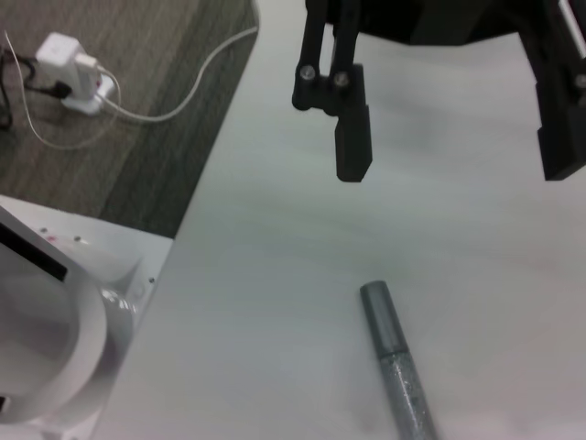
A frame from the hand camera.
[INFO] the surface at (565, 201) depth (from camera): 26.6 centimetres.
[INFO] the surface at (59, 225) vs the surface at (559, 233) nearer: The surface at (559, 233).
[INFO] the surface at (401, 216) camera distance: 26.9 centimetres.
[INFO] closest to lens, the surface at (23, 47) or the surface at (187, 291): The surface at (187, 291).
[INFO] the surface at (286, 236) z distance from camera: 26.9 centimetres.
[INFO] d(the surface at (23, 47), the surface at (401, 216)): 158.6 centimetres.
